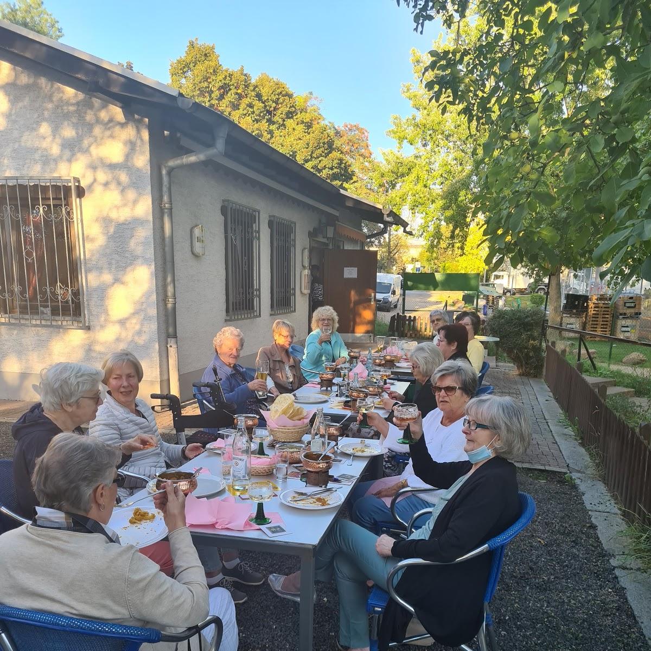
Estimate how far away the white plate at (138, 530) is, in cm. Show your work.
Edge pixels: (113, 531), (161, 512)
Actual size ~ 20.9 cm
Size in pixels = sqrt((161 - 113)**2 + (531 - 512)**2) = 52 px
Focal length ~ 480 px
Depth = focal length * actual size / size in pixels = 480 * 20.9 / 52 = 192.9 cm
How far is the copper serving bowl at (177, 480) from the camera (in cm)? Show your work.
Edge pixels: (156, 479), (197, 484)
Actual size ~ 18.3 cm
Size in pixels = sqrt((197 - 156)**2 + (484 - 479)**2) = 41 px
Depth = focal length * actual size / size in pixels = 480 * 18.3 / 41 = 214.2 cm
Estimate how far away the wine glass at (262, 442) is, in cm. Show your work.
Edge pixels: (263, 428), (258, 455)
Actual size ~ 15.8 cm
Size in pixels = sqrt((263 - 258)**2 + (455 - 428)**2) = 27 px
Depth = focal length * actual size / size in pixels = 480 * 15.8 / 27 = 280.9 cm
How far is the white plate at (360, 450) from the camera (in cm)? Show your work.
Edge pixels: (338, 448), (381, 451)
Actual size ~ 25.9 cm
Size in pixels = sqrt((381 - 338)**2 + (451 - 448)**2) = 43 px
Depth = focal length * actual size / size in pixels = 480 * 25.9 / 43 = 289.1 cm
